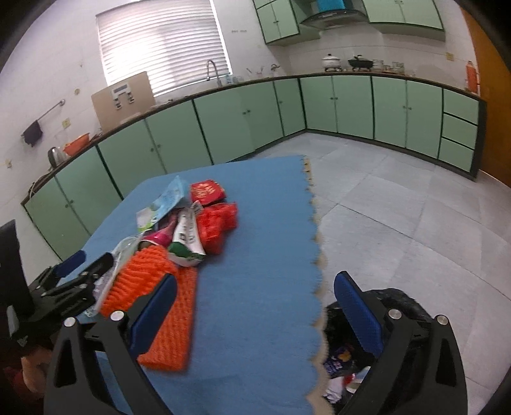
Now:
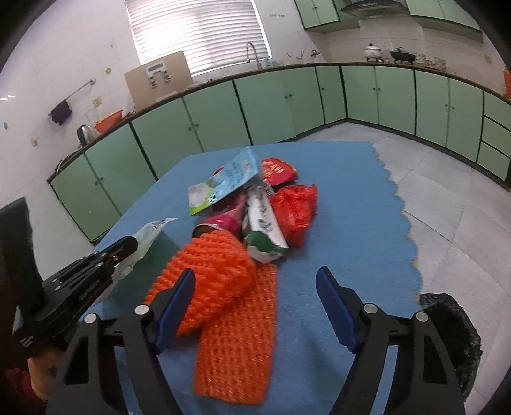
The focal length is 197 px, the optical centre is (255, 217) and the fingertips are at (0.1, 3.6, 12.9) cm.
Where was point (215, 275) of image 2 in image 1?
[150, 277]
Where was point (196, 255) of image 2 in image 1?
[138, 264]
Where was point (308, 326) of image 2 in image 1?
[219, 316]
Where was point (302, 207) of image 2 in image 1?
[214, 222]
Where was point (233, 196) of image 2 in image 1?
[168, 217]
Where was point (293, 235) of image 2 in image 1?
[210, 244]
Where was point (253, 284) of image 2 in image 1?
[177, 282]
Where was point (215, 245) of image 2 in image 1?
[151, 256]
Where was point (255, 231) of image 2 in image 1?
[174, 242]
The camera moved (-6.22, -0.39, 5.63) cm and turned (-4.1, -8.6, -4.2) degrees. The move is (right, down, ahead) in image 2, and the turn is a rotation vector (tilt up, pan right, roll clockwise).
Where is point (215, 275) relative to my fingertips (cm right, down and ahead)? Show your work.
Match in image 1: (150, 277)
Lens distortion: too large to triangulate
Depth ≈ 14.6 cm
Right of the camera ≈ -3.1 cm
Down from the camera ≈ 4.5 cm
Offset = (right, down, depth) - fingertips = (-3.1, 4.5, 14.6) - (0.1, 3.6, 12.9) = (-3.2, 0.9, 1.7) cm
Would closing now pinch that exact spot? maybe
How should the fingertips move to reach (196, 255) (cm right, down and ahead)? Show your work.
Match in image 1: (138, 264)
Lens distortion: too large to triangulate
Depth ≈ 16.7 cm
Right of the camera ≈ -5.3 cm
Down from the camera ≈ 3.4 cm
Offset = (right, down, depth) - fingertips = (-5.3, 3.4, 16.7) - (0.1, 3.6, 12.9) = (-5.4, -0.2, 3.8) cm
Would closing now pinch that exact spot? no
